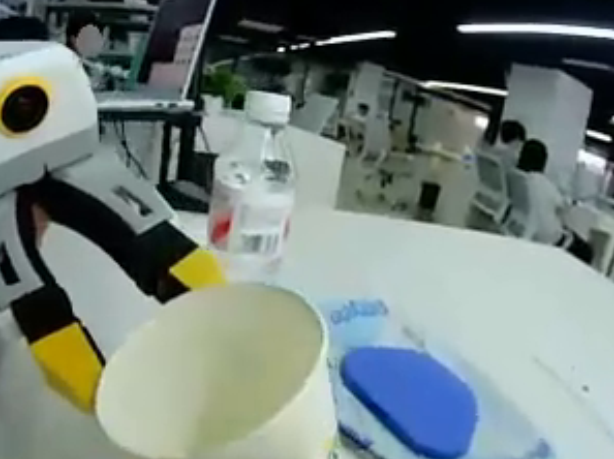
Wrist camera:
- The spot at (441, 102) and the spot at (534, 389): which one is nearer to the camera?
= spot at (534, 389)
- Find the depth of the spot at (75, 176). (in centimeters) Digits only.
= 19.3
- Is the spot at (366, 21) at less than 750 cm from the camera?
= Yes.
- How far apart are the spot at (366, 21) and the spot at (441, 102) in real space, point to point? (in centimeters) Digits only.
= 141.1
